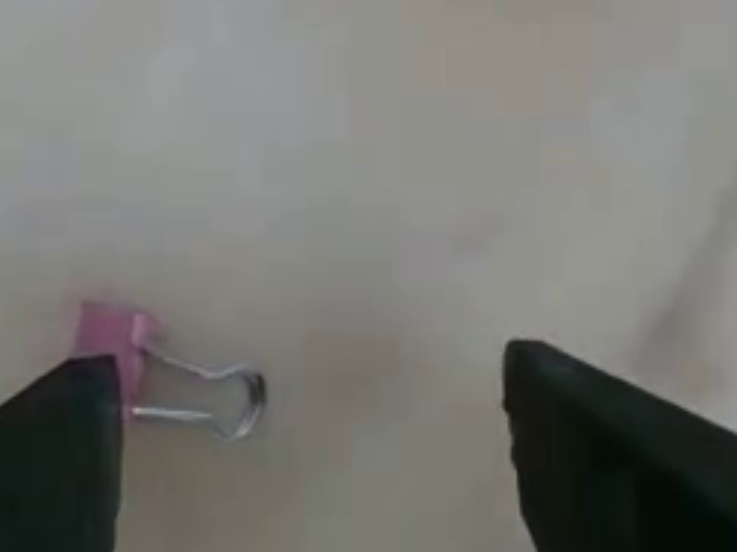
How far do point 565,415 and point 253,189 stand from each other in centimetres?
4.6

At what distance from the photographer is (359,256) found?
0.400 feet

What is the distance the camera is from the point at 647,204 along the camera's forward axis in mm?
133

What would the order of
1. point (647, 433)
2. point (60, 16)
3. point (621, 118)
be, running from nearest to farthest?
point (647, 433), point (60, 16), point (621, 118)

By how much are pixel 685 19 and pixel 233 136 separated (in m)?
0.065

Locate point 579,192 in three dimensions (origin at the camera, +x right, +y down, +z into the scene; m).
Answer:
(0.027, -0.011, 0.131)

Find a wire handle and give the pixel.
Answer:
[148,365]

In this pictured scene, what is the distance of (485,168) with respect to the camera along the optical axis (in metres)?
0.127

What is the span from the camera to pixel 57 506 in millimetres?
78

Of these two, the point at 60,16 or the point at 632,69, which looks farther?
the point at 632,69

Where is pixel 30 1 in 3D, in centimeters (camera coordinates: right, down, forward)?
(-4.1, -3.4, 11.0)

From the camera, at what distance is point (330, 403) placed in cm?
12.1

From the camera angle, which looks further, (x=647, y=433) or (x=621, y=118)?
(x=621, y=118)

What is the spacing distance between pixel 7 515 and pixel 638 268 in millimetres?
92

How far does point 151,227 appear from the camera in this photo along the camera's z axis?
0.114m

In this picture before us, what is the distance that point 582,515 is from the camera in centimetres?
9.4

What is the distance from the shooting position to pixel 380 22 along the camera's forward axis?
12.3 centimetres
